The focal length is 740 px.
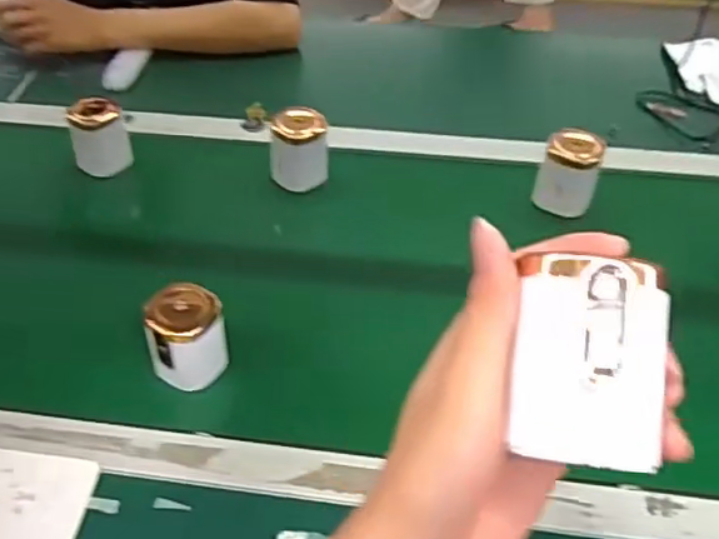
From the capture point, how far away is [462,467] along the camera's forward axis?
267 mm

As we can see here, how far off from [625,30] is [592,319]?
2.408 meters

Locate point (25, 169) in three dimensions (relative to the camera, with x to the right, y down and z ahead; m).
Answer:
(-0.483, -0.145, 1.025)

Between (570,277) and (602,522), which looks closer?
(570,277)

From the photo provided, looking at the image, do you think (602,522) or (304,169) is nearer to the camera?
(602,522)

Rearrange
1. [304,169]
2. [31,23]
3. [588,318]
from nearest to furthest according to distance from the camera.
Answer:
[588,318] < [304,169] < [31,23]

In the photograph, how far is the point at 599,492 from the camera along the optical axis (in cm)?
55.9

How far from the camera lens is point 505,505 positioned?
0.291 meters

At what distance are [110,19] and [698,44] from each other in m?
0.791

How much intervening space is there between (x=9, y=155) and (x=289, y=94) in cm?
40.9

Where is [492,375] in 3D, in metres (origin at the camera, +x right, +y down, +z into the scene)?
(0.047, 0.038, 0.271)

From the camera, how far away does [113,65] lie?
3.131ft

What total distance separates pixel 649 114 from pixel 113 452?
2.505ft

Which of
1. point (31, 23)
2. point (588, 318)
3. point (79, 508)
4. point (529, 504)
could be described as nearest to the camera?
point (588, 318)

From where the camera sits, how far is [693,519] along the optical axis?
21.90 inches

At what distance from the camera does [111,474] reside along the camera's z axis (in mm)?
549

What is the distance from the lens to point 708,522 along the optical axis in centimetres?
55.4

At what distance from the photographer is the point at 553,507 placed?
541 mm

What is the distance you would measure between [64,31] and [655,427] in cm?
92.2

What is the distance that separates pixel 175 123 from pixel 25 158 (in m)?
0.305

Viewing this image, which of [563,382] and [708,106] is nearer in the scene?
[563,382]

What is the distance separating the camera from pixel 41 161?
1.037m

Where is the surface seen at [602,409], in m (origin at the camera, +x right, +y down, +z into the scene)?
(0.084, 0.049, 0.267)
